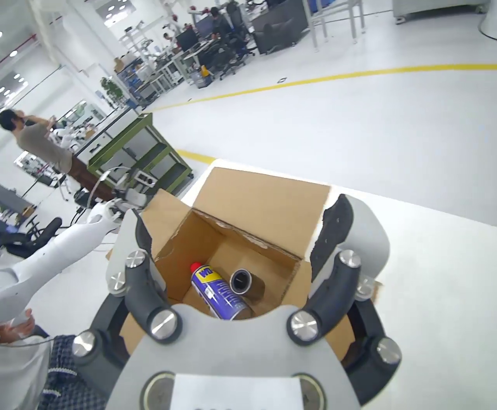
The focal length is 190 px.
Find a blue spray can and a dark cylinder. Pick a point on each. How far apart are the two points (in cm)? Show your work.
Blue spray can: at (217, 289), depth ≈ 40.1 cm
Dark cylinder: at (247, 285), depth ≈ 36.6 cm
Gap across the image ≈ 6.8 cm
Depth gap = 40.1 − 36.6 = 3.5 cm
Straight-line distance = √(gap across the image² + depth gap²) = √(6.8² + 3.5²) = 7.6 cm
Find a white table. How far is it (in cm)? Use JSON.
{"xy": [427, 252], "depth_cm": 30.9}
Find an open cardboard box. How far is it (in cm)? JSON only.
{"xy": [265, 201], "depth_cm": 34.5}
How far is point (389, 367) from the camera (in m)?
0.053
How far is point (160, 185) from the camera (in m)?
1.938
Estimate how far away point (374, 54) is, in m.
1.869
